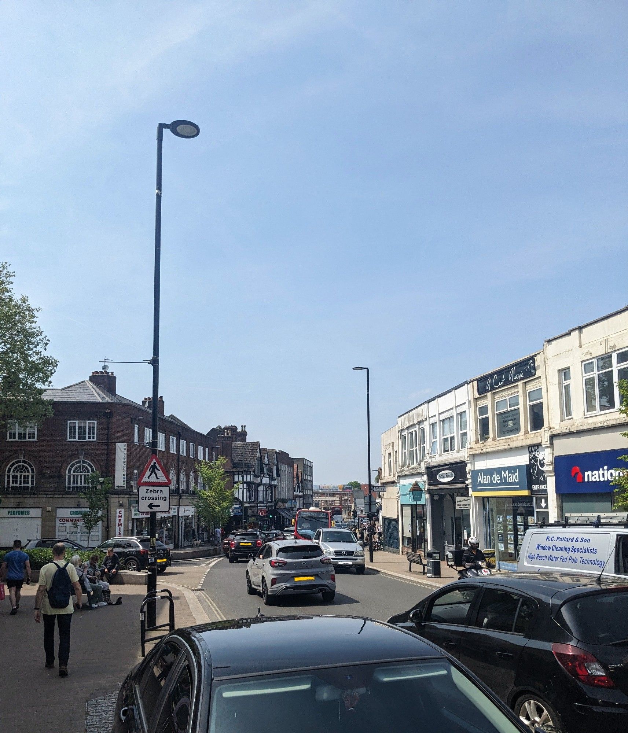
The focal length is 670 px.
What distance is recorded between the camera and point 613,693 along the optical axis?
16.6ft

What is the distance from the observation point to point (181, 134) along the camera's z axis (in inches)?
520

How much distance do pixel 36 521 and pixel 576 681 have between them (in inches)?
1825

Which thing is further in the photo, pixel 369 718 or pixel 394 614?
pixel 394 614

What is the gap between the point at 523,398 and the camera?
25.3 m

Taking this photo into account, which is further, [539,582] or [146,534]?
[146,534]

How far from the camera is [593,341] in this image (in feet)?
69.3

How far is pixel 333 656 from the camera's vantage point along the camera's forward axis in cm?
338

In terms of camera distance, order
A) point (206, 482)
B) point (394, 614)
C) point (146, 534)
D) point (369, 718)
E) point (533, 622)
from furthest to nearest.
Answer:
point (206, 482) > point (146, 534) > point (394, 614) > point (533, 622) > point (369, 718)

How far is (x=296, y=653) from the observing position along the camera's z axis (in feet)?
11.3

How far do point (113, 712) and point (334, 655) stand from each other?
16.6ft

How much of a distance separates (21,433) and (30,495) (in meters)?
4.38

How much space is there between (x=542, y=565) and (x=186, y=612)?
7789 mm

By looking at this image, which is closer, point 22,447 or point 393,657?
point 393,657

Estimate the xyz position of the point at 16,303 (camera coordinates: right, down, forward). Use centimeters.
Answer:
(-1519, -321, 3447)

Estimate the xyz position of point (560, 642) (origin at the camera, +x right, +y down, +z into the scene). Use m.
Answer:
(1.99, 2.23, 5.45)

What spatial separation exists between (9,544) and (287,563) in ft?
115

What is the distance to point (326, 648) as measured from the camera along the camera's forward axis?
11.5 feet

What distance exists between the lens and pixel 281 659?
11.0ft

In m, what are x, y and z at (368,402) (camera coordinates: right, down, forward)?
(2.97, 1.93, 36.50)

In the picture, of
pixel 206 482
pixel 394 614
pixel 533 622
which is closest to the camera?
pixel 533 622

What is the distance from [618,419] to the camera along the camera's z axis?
19625 millimetres

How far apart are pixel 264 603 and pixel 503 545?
12.7 m
